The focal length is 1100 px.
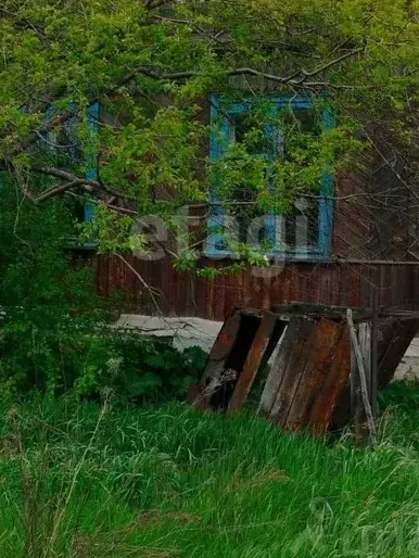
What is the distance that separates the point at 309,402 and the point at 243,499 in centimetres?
196

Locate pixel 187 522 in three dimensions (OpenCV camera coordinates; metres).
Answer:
(-0.10, 1.13, 5.16)

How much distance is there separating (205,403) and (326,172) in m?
1.92

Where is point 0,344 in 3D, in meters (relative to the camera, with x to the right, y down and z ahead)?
(-1.49, 0.47, 7.91)

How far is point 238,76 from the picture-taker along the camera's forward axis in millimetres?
8174

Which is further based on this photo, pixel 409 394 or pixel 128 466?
pixel 409 394

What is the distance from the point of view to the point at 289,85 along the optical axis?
25.5 feet

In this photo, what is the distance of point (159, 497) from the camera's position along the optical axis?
5772 mm

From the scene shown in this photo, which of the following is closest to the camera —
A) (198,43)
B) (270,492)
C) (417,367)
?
(270,492)

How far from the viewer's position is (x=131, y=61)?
7020 mm

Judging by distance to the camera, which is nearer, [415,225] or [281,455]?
[281,455]

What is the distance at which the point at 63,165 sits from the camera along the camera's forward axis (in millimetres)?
8181

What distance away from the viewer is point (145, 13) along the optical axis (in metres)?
7.10

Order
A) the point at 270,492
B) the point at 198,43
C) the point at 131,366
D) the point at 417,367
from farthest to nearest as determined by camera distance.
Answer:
the point at 417,367 > the point at 131,366 > the point at 198,43 > the point at 270,492

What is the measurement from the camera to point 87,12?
22.4ft

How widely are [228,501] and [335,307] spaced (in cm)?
290

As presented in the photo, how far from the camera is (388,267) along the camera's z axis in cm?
1077

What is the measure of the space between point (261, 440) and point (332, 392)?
840 millimetres

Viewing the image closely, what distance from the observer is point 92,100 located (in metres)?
7.20

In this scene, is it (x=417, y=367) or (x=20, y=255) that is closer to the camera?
(x=20, y=255)

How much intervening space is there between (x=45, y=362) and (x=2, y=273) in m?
0.75

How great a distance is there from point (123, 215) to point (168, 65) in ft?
4.60

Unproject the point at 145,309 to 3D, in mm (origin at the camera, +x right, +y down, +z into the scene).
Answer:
(-685, 333, 11927)
